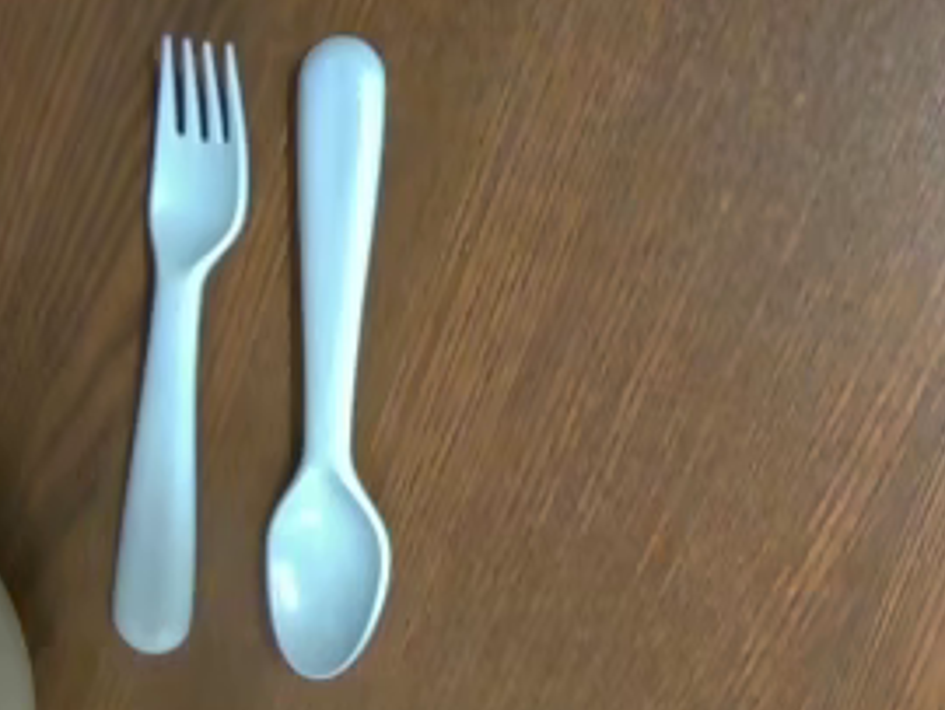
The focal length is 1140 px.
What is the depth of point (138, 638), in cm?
31.0
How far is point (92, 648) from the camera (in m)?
0.318
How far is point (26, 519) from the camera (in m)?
0.315
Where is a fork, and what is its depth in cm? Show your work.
Position in the image: (197, 208)
Opposite edges: (158, 653), (211, 47)
Size in the image = √((211 − 158)² + (653 − 47)²) = 608 px
True size ≈ 16.1 cm
Depth = focal length × true size ÷ size in the image = 1140 × 16.1 ÷ 608 = 30.2 cm
